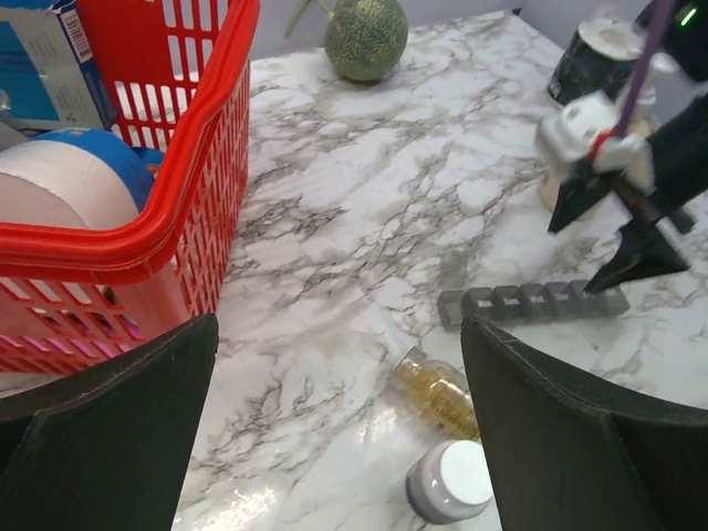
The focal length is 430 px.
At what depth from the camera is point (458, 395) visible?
34.6 centimetres

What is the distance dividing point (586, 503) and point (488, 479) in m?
0.230

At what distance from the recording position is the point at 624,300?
44.8cm

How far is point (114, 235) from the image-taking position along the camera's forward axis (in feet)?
0.533

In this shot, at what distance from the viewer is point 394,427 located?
1.224 ft

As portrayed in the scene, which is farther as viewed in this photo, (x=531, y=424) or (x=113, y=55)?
(x=113, y=55)

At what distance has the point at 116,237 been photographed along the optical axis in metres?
0.163

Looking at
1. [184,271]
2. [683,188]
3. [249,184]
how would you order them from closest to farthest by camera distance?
[184,271]
[683,188]
[249,184]

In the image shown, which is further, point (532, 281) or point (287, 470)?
point (532, 281)

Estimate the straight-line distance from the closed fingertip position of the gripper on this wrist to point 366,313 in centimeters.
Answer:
28.5

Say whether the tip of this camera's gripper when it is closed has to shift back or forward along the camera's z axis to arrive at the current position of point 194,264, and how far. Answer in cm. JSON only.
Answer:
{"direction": "forward", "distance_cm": 13.0}

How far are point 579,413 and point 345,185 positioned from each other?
18.87 inches

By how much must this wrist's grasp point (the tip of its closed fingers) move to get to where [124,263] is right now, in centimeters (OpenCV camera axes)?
(-8.3, -2.1, 1.7)

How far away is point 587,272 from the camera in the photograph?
1.615 feet

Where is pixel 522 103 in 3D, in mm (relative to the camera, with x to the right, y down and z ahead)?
(258, -260, 669)

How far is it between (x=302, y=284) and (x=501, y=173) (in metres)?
0.314

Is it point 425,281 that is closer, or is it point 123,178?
point 123,178

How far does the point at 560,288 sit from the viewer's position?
0.447m

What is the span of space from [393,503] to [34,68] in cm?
48.1

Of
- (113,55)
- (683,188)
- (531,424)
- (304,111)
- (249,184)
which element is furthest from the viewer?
(304,111)

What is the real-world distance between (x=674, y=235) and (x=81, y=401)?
65.0 centimetres

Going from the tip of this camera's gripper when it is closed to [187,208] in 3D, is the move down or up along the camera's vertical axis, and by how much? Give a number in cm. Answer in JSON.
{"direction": "up", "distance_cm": 4.7}

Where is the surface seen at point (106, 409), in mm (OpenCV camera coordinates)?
(-50, 28, 86)

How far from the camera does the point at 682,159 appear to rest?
0.297m

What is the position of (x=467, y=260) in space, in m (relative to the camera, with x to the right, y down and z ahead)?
(0.123, -0.011, 0.483)

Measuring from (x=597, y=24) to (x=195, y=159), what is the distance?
25.92 inches

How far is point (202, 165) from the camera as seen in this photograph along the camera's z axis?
21.4 cm
